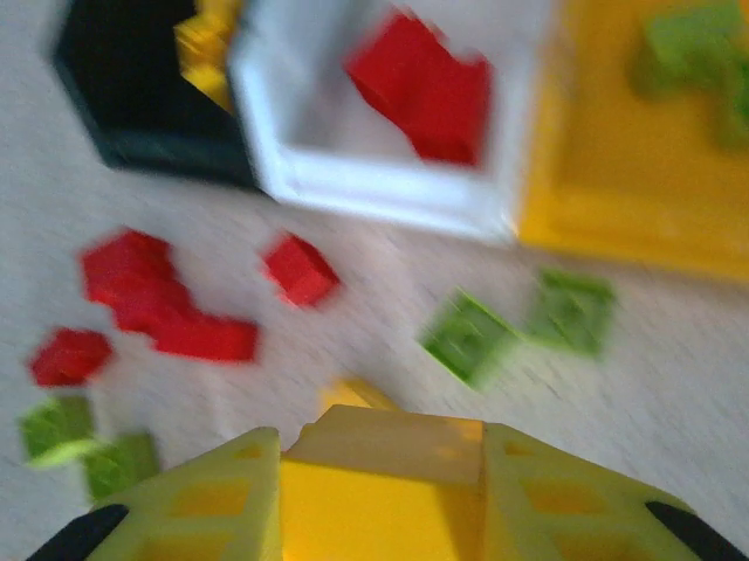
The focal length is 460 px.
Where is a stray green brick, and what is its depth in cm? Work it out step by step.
Location: (59, 427)
Endpoints: (50, 400), (65, 462)
Span in pixels = √((65 − 50)² + (462 − 400)²) = 64 px
Real span ≈ 3.8 cm
Depth = focal length × real span / span in pixels = 460 × 3.8 / 64 = 27.3 cm
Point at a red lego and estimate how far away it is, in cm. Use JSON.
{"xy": [74, 355], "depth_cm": 26.2}
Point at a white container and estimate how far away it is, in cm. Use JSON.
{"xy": [300, 78], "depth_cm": 21.5}
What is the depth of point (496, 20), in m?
0.238
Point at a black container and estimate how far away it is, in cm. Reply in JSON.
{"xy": [146, 119], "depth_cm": 28.0}
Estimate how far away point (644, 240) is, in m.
0.169
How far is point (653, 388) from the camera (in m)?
0.192
